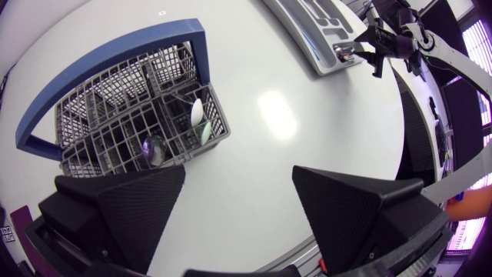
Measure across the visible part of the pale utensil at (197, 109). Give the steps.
True size ≈ 2.6 cm
Opposite edges: (197, 98), (197, 125)
Size in the image = 125 - 98 = 27 px
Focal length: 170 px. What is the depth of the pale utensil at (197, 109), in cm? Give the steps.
Depth = focal length * true size / size in the image = 170 * 2.6 / 27 = 16.4 cm
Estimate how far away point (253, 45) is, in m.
0.367
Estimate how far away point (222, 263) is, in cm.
24.9
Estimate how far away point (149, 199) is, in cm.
6.4
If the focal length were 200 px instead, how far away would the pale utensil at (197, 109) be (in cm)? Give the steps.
Depth = focal length * true size / size in the image = 200 * 2.6 / 27 = 19.3 cm
